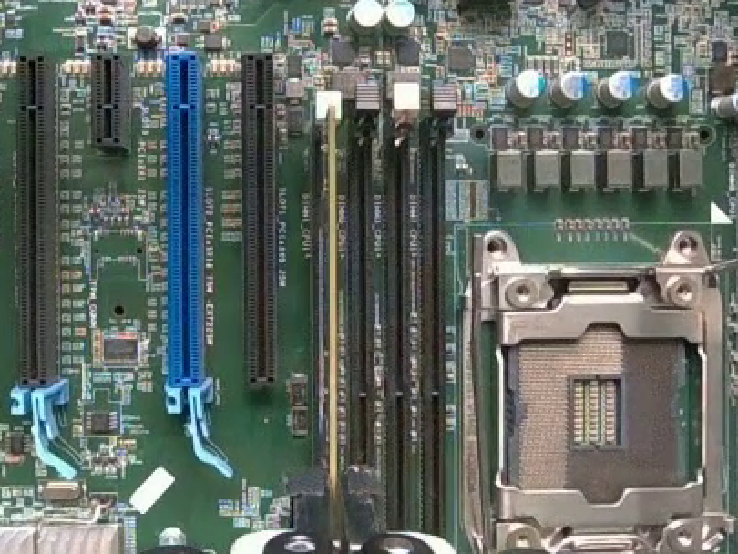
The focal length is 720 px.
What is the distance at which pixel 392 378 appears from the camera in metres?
0.21

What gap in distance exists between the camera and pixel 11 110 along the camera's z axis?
0.19 m

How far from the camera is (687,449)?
0.727 ft

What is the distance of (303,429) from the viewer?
8.08 inches

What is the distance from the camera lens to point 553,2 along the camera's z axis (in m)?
0.21

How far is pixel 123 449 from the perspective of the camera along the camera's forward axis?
199 millimetres

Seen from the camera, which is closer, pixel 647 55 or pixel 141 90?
pixel 141 90

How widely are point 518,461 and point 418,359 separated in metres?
0.04

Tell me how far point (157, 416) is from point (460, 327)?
9.0 centimetres

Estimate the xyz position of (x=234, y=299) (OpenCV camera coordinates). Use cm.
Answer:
(-3.8, 0.6, 20.2)

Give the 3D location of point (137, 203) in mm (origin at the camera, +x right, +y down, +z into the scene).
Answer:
(-65, -21, 197)

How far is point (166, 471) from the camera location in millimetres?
201

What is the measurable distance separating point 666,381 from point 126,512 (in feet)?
0.52

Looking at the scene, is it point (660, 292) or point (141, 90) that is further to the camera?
point (660, 292)

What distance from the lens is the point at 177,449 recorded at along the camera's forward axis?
0.660 ft

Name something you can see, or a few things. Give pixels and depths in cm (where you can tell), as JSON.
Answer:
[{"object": "green motherboard", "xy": [115, 256], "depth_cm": 19.7}, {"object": "empty CPU socket", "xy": [596, 410], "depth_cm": 21.6}, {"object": "ram", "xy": [330, 308]}]

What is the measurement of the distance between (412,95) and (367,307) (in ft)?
0.20
